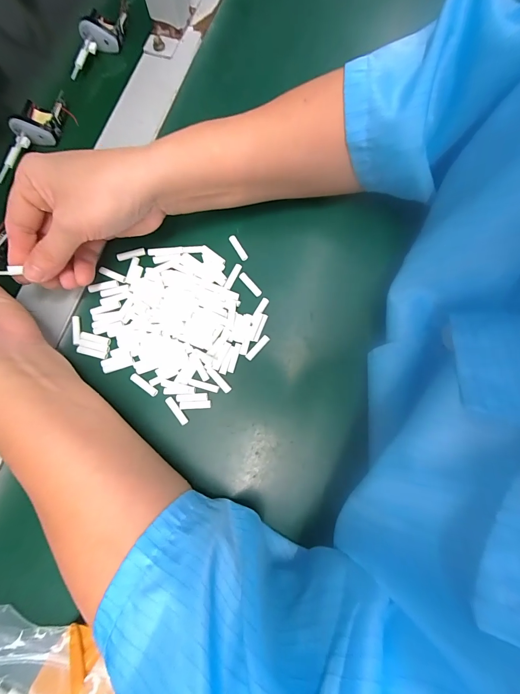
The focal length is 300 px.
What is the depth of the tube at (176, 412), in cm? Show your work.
Edges: (167, 397), (186, 424)
Physical span ≈ 2.4 cm
Span in the image = sqrt((186 - 167)^2 + (424 - 397)^2) = 33 px
Depth = focal length * physical span / span in the image = 300 * 2.4 / 33 = 21.8 cm
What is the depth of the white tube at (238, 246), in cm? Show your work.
Edges: (230, 235), (246, 260)
Physical span ≈ 2.4 cm
Span in the image = sqrt((246 - 230)^2 + (260 - 235)^2) = 30 px
Depth = focal length * physical span / span in the image = 300 * 2.4 / 30 = 24.0 cm
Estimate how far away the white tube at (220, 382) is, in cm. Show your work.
Edges: (208, 368), (229, 392)
Physical span ≈ 2.4 cm
Span in the image = sqrt((229 - 208)^2 + (392 - 368)^2) = 32 px
Depth = focal length * physical span / span in the image = 300 * 2.4 / 32 = 22.5 cm
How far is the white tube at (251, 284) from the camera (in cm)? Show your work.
Edges: (240, 274), (260, 295)
Physical span ≈ 2.3 cm
Span in the image = sqrt((260 - 240)^2 + (295 - 274)^2) = 29 px
Depth = focal length * physical span / span in the image = 300 * 2.3 / 29 = 23.8 cm
